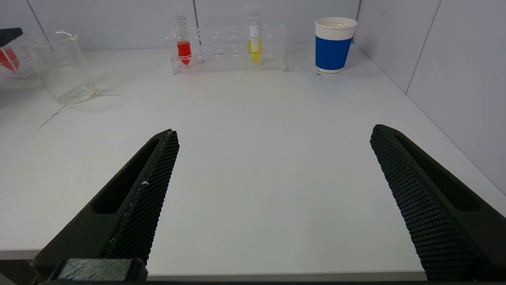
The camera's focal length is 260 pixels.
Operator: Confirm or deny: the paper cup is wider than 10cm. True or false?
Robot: False
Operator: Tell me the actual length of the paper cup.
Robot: 11.0cm
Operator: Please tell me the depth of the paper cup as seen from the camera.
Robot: 47.8cm
